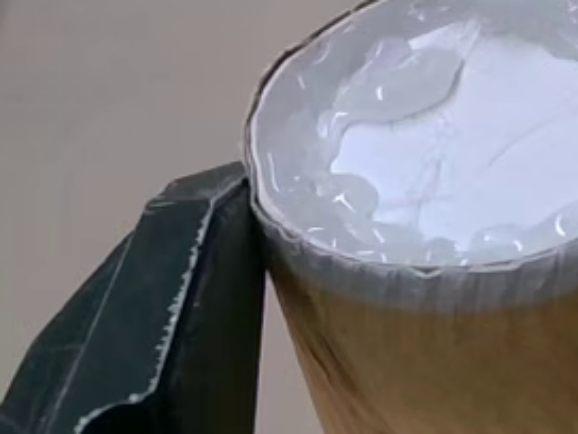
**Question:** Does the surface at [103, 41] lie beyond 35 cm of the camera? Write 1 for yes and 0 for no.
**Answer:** 0

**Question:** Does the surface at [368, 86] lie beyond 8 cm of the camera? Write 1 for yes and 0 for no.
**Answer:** 1

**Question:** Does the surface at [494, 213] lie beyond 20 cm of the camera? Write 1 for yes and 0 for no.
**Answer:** 0

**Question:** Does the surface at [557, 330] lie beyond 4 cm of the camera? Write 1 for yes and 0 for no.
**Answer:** 1

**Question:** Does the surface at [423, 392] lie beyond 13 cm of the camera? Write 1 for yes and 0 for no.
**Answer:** 0

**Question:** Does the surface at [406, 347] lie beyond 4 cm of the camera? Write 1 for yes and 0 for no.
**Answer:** 1

